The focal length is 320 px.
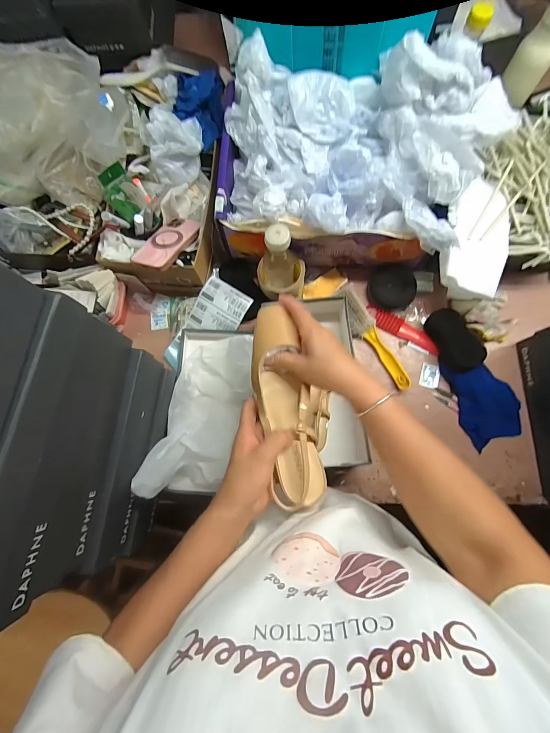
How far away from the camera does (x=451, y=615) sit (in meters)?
0.212

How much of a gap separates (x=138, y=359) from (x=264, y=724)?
404mm

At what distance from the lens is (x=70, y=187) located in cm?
58.5

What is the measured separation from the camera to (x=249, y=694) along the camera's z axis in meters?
0.183

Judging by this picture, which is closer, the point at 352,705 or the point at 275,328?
the point at 352,705

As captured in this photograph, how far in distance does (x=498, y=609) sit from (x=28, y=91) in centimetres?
90.4

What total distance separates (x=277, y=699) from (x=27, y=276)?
0.772 meters

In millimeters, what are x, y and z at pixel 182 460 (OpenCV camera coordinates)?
(-157, 159, 547)

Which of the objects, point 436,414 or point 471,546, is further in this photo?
point 436,414

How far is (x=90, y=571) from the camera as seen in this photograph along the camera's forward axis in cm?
40.9

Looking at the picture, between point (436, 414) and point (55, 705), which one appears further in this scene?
point (436, 414)

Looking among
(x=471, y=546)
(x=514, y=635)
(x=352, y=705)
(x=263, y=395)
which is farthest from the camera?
(x=263, y=395)

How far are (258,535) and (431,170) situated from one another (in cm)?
57.0

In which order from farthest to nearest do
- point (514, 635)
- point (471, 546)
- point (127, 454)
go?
point (127, 454), point (471, 546), point (514, 635)

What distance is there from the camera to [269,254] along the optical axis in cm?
54.7

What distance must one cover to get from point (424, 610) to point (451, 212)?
555 millimetres

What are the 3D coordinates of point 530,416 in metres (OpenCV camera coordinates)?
(0.478, 0.093, 0.603)

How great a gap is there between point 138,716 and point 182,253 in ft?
1.868

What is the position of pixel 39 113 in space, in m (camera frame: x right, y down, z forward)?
(-0.396, -0.426, 0.543)

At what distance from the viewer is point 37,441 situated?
0.924 ft

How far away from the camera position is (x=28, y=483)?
27.9cm

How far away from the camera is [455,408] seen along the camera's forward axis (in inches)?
24.21

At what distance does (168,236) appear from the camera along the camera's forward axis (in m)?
0.594
